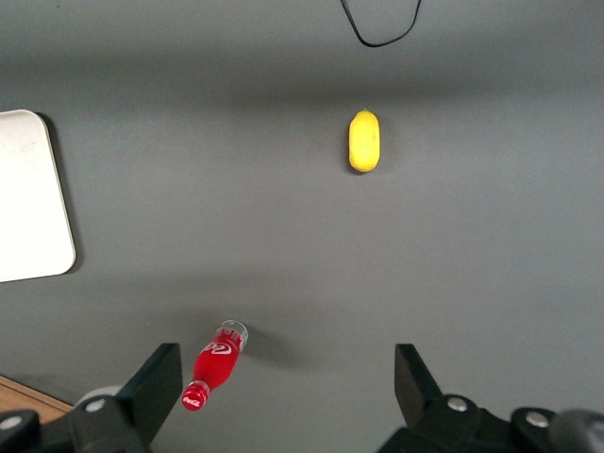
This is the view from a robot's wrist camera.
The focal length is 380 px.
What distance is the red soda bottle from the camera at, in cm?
48.8 centimeters
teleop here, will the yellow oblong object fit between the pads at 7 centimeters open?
Yes
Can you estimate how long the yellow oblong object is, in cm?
8.7 centimeters
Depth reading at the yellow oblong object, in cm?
50.6 centimeters
